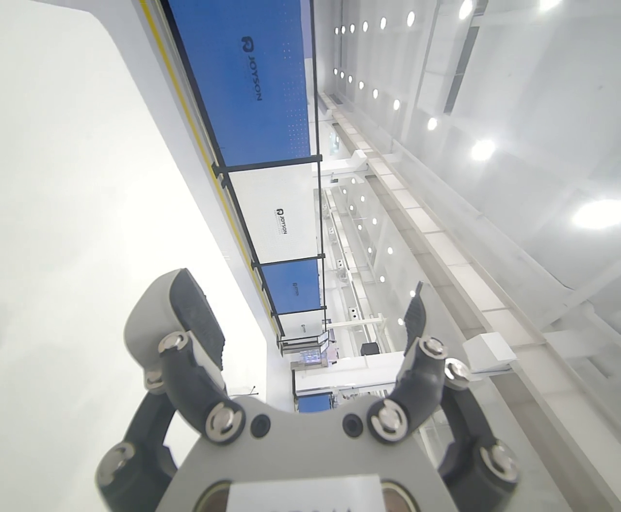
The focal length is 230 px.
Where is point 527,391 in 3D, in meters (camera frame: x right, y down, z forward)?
(2.985, 1.631, 2.869)

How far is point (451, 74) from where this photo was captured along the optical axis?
388.0 cm

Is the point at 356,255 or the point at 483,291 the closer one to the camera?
the point at 483,291

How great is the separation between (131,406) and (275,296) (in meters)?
3.014

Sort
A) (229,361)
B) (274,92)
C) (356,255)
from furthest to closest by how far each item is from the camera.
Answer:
1. (356,255)
2. (274,92)
3. (229,361)

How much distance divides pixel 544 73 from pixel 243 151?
3713 mm

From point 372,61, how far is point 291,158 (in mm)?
7076

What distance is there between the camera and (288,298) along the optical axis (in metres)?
3.294

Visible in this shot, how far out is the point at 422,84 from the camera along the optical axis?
463.6 centimetres

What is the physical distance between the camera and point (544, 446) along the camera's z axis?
258.2 centimetres

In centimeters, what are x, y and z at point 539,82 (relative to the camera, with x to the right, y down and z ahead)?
(286.6, -232.2, 253.0)

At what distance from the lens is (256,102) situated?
1.847 m

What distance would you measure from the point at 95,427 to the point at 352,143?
8.116 metres

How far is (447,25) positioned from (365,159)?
8.711ft

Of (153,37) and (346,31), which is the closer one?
(153,37)

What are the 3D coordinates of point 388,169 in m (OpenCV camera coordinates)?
(2.011, -2.465, 5.376)

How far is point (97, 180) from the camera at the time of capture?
239mm

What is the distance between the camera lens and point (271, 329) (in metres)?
3.419

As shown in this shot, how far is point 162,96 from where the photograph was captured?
54.71 inches

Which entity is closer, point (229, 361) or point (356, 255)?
point (229, 361)

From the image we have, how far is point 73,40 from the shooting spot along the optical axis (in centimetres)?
21.7

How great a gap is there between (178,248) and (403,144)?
6.369 metres

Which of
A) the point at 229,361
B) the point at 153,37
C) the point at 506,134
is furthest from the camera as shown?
the point at 506,134
